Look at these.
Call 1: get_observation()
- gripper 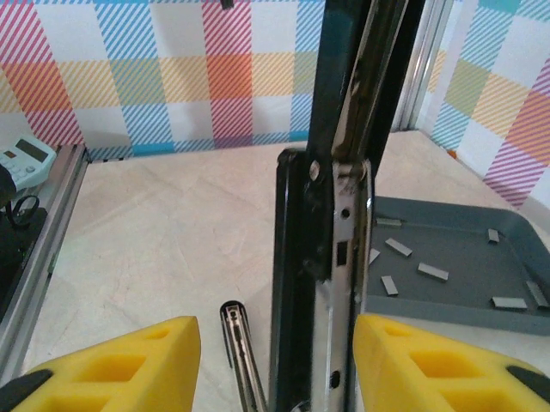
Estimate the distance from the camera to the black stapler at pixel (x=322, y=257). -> 12.1 cm
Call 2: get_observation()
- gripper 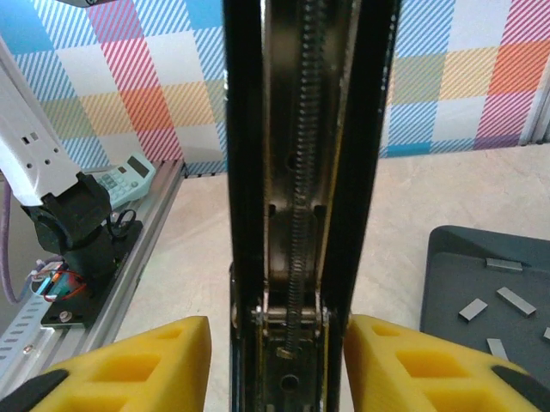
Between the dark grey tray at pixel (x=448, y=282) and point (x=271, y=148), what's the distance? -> 40.8 cm
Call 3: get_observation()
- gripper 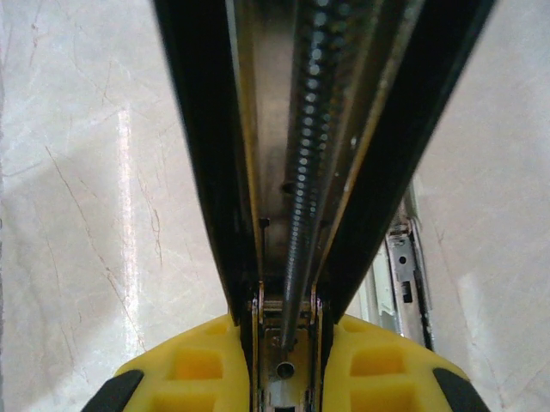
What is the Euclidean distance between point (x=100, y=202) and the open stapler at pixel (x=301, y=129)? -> 17.9 cm
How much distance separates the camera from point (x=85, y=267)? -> 19.2 cm
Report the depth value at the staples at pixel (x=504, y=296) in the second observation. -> 36.5 cm
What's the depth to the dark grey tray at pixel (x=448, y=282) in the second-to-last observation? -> 39.8 cm
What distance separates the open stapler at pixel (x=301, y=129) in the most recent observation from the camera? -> 4.8 cm
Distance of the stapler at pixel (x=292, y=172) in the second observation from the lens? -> 6.5 cm
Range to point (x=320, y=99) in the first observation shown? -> 10.7 cm
